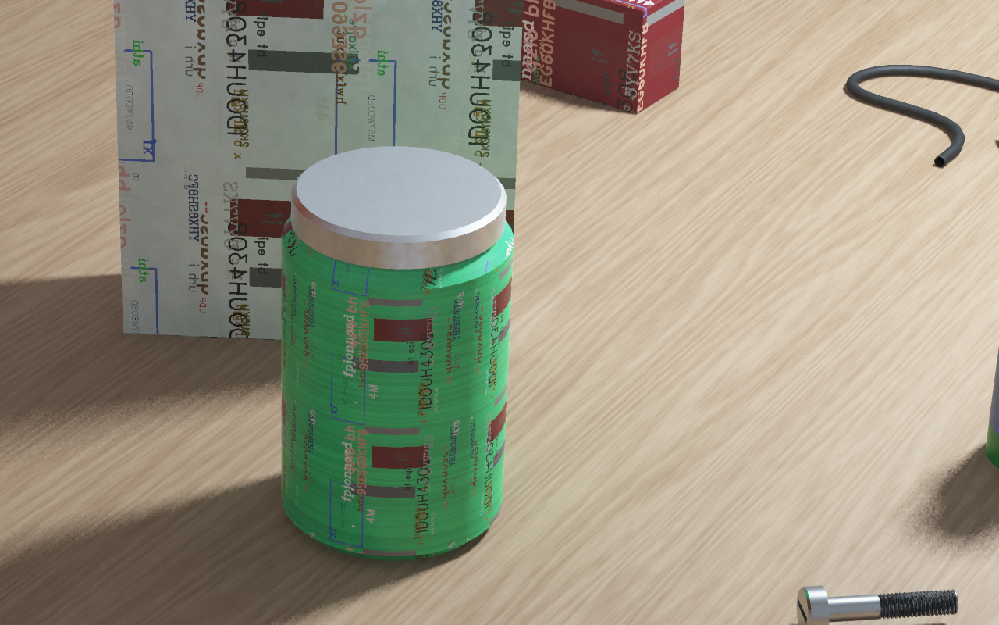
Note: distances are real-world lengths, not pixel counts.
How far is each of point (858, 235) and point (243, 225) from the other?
0.321 meters

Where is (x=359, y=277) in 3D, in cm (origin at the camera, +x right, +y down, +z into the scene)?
(-5.2, -1.3, 107.1)

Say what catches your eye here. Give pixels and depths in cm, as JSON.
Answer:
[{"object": "jar", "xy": [395, 351], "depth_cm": 108.0}]

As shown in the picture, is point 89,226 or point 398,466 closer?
point 398,466

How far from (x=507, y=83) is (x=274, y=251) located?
0.131 metres

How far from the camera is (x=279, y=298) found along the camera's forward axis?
127.6 centimetres

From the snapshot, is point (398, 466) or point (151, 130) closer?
point (398, 466)

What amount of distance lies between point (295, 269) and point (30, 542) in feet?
0.521

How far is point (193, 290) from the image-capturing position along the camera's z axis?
4.183ft

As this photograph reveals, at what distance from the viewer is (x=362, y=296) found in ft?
3.514

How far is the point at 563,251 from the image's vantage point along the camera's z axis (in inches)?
54.11

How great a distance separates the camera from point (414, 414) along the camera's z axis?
1094mm

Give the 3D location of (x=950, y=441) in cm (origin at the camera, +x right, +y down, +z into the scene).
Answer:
(19.3, 5.5, 122.9)

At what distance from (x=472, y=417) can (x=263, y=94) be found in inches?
7.96

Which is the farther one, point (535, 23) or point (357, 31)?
point (535, 23)

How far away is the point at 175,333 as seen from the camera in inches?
50.60

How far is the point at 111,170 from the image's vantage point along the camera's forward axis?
56.50 inches

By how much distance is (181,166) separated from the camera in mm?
1246
